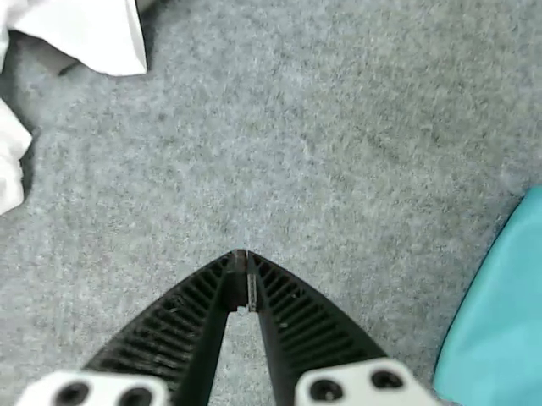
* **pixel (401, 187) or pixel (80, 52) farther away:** pixel (401, 187)
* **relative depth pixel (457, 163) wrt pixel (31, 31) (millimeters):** 36
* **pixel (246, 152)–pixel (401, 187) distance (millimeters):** 92
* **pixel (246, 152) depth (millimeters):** 215
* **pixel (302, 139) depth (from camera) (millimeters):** 215
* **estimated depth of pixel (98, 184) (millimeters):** 215
